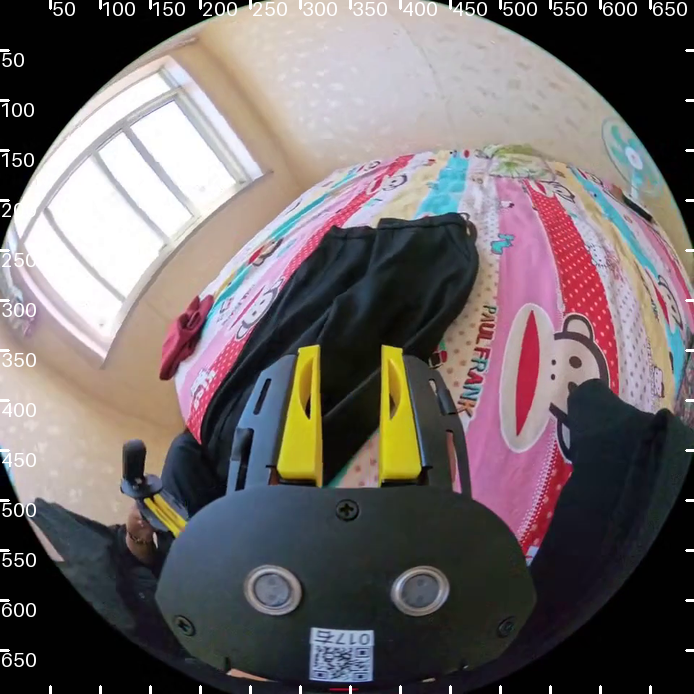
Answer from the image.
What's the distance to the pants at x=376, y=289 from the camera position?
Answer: 29.4 cm
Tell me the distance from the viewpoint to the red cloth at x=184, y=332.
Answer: 54.1 cm
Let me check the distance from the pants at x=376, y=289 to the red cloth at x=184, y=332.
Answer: 62.8 cm
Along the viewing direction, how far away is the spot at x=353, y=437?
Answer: 23.5 cm
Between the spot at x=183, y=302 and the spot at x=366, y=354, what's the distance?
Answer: 142.7 cm
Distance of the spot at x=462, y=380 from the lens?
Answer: 22.1 cm
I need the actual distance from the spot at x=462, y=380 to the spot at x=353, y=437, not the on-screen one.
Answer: 14.9 cm
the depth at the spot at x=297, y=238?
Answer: 64.5 cm
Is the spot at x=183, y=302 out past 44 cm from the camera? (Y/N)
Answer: Y
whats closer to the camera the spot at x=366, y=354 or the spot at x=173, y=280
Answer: the spot at x=366, y=354
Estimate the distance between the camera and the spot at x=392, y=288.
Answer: 29.9 cm
